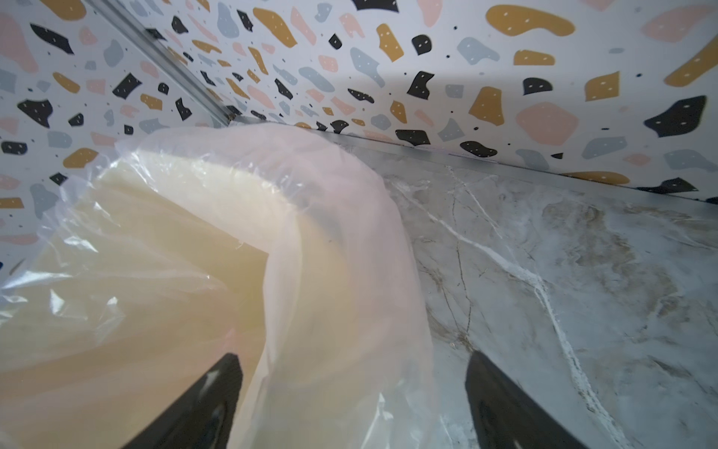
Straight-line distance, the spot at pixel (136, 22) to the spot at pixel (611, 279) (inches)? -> 32.4 inches
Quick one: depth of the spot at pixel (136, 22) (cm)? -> 48.1 centimeters
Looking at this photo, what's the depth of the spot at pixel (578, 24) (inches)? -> 7.7 inches
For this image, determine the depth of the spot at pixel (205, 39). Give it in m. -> 0.435 meters
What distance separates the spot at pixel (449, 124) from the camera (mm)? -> 350 millimeters
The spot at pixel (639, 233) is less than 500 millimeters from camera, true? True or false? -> true
